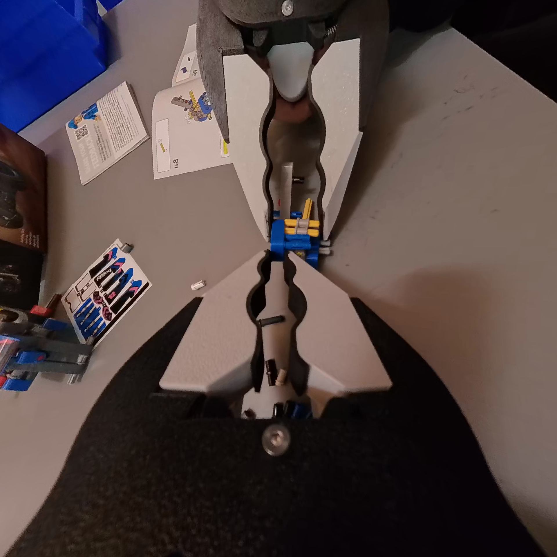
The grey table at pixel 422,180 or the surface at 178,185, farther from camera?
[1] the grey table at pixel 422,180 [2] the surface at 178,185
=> [2]
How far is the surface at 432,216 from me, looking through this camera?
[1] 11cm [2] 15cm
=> [2]
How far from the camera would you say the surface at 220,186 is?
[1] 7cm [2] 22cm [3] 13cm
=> [2]
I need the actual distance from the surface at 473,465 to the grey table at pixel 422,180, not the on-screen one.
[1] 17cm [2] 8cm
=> [1]
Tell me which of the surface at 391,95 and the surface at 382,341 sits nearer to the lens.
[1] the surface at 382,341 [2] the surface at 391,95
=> [1]
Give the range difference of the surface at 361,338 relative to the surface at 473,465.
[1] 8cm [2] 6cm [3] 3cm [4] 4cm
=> [3]
